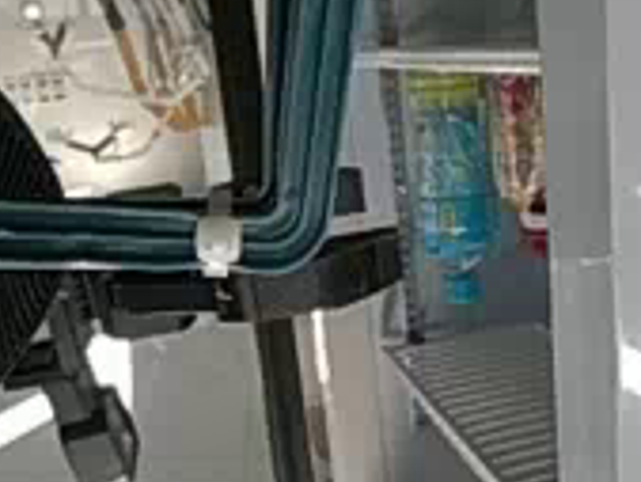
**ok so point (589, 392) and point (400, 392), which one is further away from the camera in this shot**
point (400, 392)

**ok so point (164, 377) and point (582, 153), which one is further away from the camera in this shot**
point (164, 377)

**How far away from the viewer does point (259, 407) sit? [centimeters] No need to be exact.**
85 centimetres

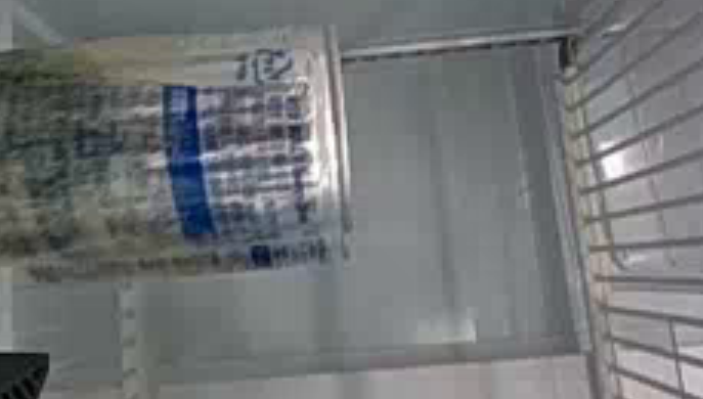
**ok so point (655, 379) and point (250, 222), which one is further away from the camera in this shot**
point (655, 379)

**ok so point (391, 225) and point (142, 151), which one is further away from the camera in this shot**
point (391, 225)

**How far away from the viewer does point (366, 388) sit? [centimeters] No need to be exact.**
41 centimetres

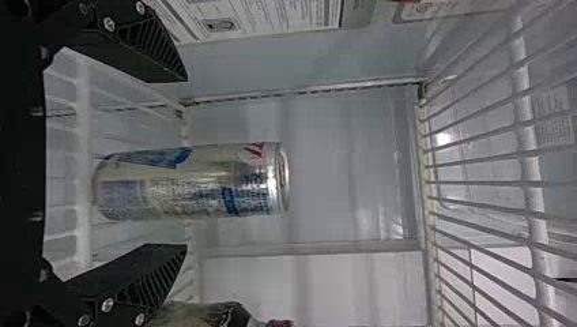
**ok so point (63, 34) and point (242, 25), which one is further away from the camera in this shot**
point (242, 25)

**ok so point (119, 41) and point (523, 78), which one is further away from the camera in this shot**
point (523, 78)

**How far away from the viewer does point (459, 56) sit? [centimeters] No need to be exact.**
24 centimetres

